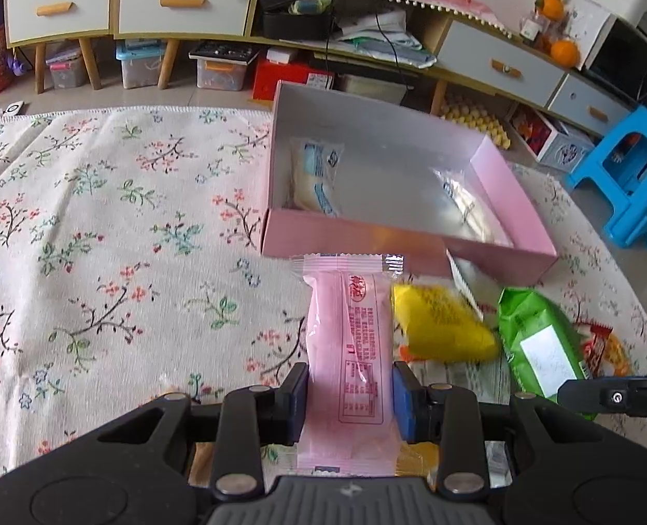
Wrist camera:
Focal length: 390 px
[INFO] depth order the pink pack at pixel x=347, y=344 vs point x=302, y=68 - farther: point x=302, y=68
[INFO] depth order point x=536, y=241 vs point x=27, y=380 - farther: point x=536, y=241
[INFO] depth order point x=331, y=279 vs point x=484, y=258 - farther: point x=484, y=258
